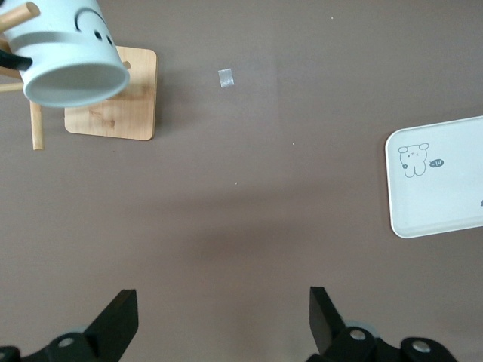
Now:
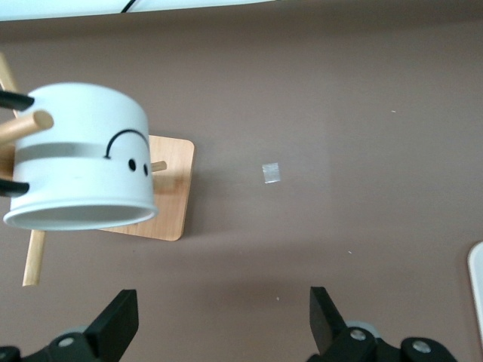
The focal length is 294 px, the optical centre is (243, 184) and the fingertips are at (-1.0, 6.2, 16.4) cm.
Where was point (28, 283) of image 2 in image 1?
[37, 148]
